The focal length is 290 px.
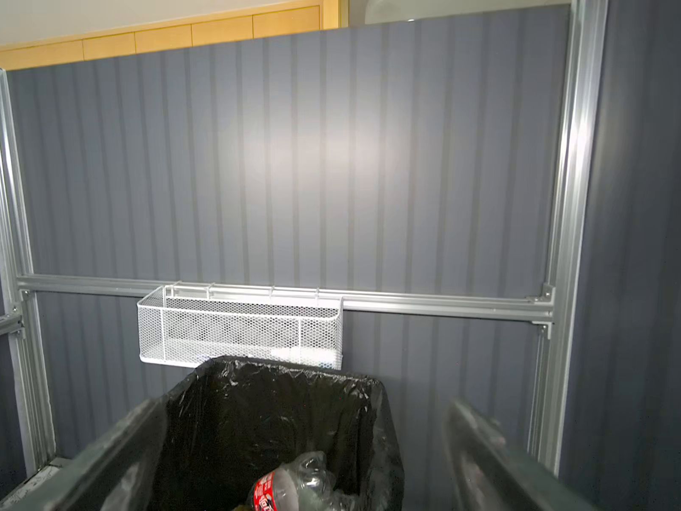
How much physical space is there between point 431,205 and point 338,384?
34.6 cm

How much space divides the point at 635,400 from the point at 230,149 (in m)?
0.74

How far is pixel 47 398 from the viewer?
2.265 ft

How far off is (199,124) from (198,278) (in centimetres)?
31.2

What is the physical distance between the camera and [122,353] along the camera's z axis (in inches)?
25.94

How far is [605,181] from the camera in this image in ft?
1.60

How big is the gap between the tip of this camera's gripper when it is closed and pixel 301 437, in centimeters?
44.3

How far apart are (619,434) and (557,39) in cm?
57.4

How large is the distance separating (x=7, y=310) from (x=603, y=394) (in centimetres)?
123.4

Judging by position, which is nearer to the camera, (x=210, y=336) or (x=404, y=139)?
(x=210, y=336)

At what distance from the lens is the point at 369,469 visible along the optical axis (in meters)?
0.30

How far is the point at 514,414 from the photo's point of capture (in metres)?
0.62

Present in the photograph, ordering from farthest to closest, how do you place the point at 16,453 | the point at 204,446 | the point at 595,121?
the point at 16,453 > the point at 595,121 > the point at 204,446

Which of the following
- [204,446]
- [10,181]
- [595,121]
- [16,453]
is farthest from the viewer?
[16,453]

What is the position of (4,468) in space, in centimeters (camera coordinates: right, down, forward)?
(-84.4, 50.4, 62.5)

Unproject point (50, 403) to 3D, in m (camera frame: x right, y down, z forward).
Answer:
(-0.797, 0.382, 0.697)

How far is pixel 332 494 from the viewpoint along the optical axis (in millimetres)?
391

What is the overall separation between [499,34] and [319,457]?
2.261ft

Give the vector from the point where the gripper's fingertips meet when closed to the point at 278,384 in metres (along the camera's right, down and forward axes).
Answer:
(-0.092, 0.151, 0.374)

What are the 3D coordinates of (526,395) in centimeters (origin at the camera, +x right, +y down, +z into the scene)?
(35.6, 25.6, 61.5)

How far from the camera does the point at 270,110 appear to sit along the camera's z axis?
0.55 m

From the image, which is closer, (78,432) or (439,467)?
(439,467)

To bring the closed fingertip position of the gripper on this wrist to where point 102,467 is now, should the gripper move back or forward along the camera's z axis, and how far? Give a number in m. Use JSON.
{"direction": "back", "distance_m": 0.034}

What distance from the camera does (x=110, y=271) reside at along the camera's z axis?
0.63m

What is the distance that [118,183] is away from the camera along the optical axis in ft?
1.95

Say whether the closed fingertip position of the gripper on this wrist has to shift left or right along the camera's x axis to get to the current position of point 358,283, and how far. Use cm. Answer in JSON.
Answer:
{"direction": "right", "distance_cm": 4.5}

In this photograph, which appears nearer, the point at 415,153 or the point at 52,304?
the point at 415,153
